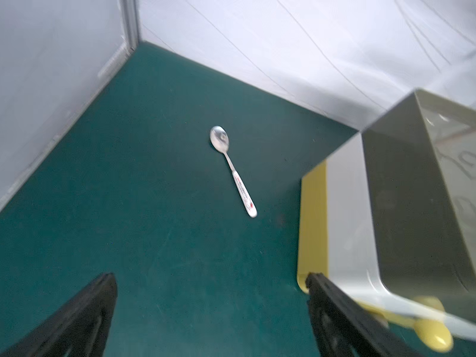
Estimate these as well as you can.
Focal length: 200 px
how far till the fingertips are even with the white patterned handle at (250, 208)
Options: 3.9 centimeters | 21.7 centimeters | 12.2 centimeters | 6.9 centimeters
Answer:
21.7 centimeters
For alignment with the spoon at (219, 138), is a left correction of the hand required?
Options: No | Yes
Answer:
No
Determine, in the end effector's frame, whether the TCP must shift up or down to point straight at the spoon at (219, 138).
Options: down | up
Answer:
down
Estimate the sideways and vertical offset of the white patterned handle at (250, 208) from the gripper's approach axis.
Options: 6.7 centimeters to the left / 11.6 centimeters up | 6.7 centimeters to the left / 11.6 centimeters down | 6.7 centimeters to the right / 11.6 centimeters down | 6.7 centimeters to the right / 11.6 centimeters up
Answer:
6.7 centimeters to the right / 11.6 centimeters down
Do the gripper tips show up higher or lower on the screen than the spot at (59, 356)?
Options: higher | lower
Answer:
higher
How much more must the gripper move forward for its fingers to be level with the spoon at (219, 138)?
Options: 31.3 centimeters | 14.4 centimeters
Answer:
31.3 centimeters
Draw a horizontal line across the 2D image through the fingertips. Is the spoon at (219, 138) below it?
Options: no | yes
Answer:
no
